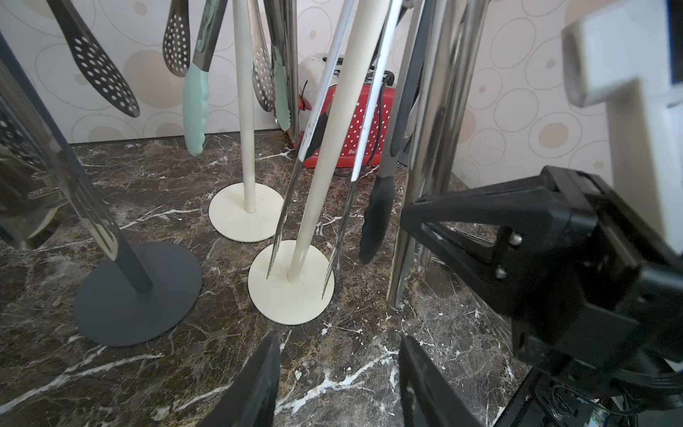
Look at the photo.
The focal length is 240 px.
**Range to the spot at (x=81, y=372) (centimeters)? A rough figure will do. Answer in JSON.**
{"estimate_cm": 26}

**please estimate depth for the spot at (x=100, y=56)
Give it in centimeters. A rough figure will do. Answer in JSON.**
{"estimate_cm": 17}

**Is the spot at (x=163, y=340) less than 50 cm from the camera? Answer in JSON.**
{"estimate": true}

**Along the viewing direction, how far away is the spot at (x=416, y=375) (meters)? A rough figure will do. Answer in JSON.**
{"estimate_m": 0.07}

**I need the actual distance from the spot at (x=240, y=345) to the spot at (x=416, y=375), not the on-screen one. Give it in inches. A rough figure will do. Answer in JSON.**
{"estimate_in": 12}

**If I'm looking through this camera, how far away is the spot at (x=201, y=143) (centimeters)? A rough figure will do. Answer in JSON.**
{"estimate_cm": 27}

